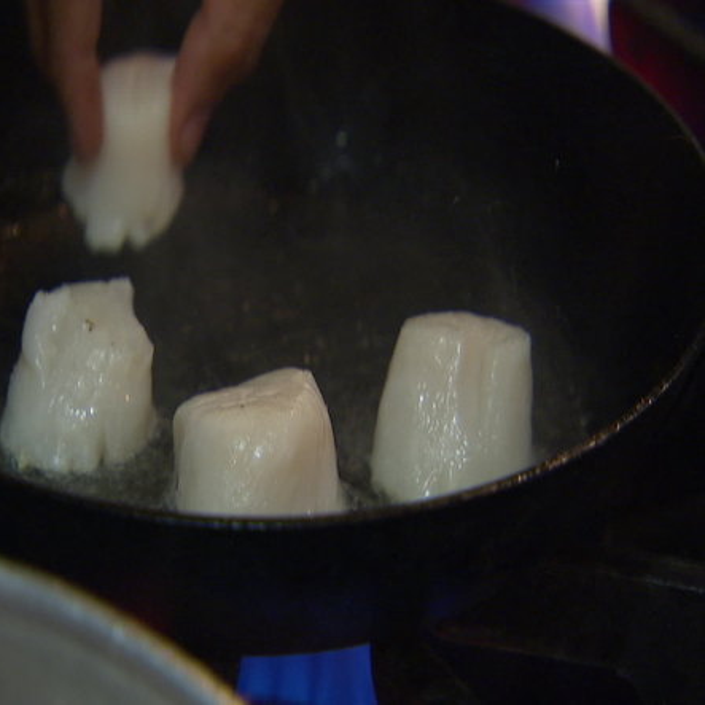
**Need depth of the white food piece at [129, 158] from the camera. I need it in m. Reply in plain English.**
Relative to the camera, the white food piece at [129, 158] sits at a depth of 0.391 m.

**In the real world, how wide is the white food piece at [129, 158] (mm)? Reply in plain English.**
The physical width of the white food piece at [129, 158] comes out to 26 mm.

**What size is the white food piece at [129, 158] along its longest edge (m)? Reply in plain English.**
In real life, the white food piece at [129, 158] is about 0.048 m long.

